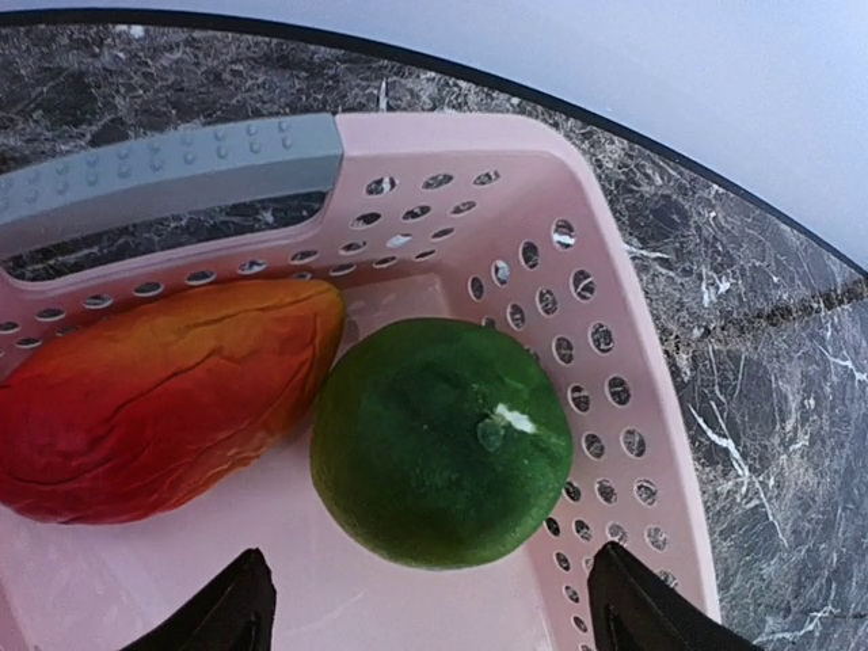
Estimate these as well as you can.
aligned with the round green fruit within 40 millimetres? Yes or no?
yes
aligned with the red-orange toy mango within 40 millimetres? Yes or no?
no
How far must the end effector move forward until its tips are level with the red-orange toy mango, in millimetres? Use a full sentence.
The fingertips would draw even with the red-orange toy mango after a forward move of 11 millimetres.
